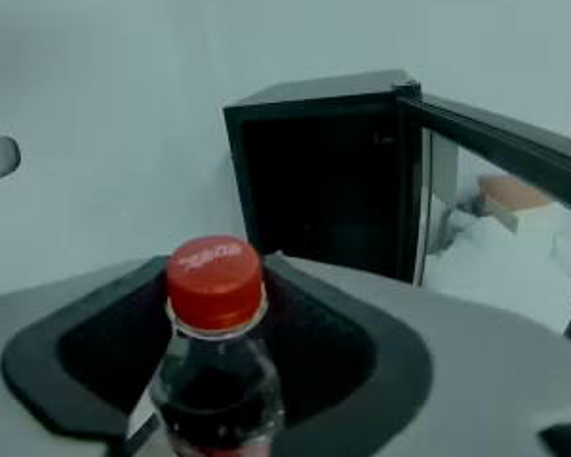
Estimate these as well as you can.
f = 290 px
Query: Camera-to-point at (x=379, y=111) range?
Result: 0.471m
Query: How far back from the lens is the point at (x=396, y=92)?
Result: 0.435m
Query: Seen from the camera, which is farther off, the point at (x=189, y=139) or the point at (x=444, y=271)?
Result: the point at (x=189, y=139)
Query: Need to know the nearer one: the point at (x=242, y=56) or the point at (x=96, y=40).
Result: the point at (x=96, y=40)
Query: Along the viewing direction, how far away is the point at (x=429, y=256)?
Result: 0.578m
Query: What distance is there between the point at (x=429, y=256) and the point at (x=242, y=56)?
Result: 0.729m
Query: Between the point at (x=379, y=111) and the point at (x=444, y=271), how far is it?
Result: 0.371m
Query: distance between the point at (x=96, y=40) and the point at (x=189, y=139)?
Result: 0.483m
